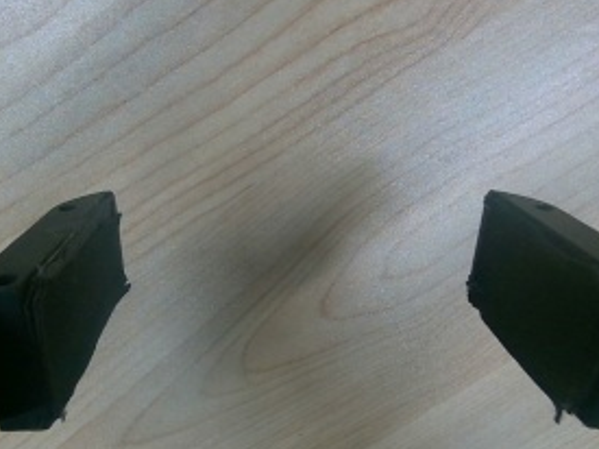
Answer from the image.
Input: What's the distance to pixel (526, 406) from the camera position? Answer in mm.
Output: 155 mm
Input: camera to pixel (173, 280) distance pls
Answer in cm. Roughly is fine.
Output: 14 cm
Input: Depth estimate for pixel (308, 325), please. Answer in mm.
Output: 143 mm
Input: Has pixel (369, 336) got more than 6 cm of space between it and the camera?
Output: Yes
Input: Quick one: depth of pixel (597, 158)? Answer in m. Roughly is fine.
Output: 0.14 m
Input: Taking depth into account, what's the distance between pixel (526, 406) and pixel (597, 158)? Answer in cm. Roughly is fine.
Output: 8 cm
